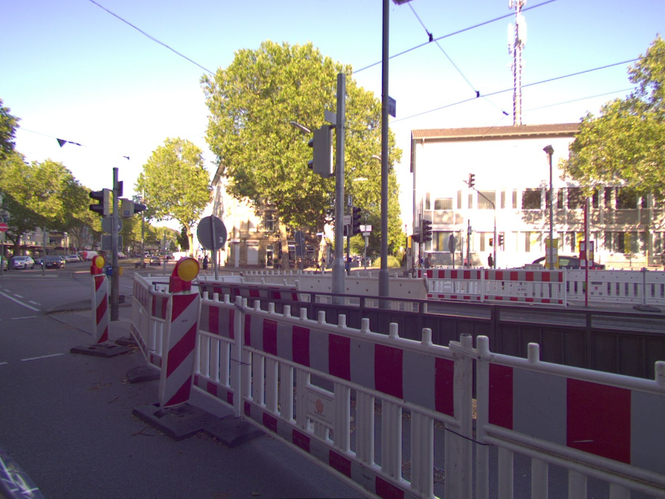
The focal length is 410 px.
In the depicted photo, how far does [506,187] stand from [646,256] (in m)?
12.6

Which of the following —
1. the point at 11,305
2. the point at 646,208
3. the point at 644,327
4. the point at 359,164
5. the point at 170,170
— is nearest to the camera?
the point at 644,327

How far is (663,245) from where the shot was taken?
35144mm

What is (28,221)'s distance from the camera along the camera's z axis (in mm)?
67073

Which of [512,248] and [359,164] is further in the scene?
[359,164]

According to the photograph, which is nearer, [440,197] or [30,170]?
[440,197]

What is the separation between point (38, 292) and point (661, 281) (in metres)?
22.0

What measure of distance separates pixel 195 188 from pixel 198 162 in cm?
638

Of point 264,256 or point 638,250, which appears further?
point 264,256

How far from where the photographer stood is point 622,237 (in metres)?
36.0

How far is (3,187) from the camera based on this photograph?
200 ft

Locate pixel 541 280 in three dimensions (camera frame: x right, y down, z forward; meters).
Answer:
(5.56, 0.81, 11.16)

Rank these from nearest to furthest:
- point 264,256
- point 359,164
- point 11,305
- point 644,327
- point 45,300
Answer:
point 644,327 < point 11,305 < point 45,300 < point 359,164 < point 264,256

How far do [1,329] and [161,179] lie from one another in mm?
53718

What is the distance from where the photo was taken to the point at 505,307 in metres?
3.67

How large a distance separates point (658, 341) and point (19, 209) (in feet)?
243

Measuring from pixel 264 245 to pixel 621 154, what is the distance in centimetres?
3869

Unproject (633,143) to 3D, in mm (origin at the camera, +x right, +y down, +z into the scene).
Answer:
(18869, -6479, 26333)

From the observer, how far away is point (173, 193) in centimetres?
6065

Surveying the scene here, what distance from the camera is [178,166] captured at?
57210 millimetres

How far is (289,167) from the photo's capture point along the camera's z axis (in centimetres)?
3398

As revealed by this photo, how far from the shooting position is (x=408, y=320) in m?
9.95

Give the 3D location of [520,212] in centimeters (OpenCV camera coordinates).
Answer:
(1667, -319, 3699)
